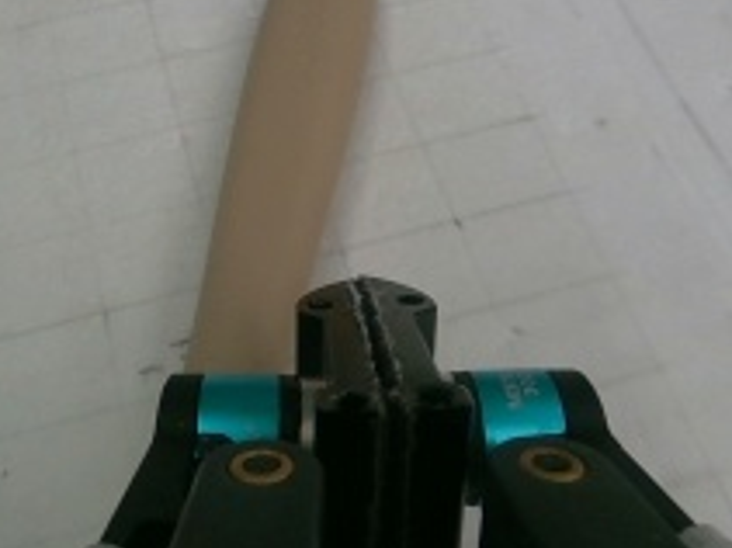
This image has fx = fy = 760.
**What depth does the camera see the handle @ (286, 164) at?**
14.4 cm.

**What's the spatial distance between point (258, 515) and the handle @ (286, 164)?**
Estimated: 9.4 cm.

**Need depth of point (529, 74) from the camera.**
Close to 17.0 cm.

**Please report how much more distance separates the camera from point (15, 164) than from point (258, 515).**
9.3 cm, approximately.

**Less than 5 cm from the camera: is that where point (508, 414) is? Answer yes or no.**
no

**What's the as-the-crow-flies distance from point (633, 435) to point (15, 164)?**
About 13.0 cm, straight-line.

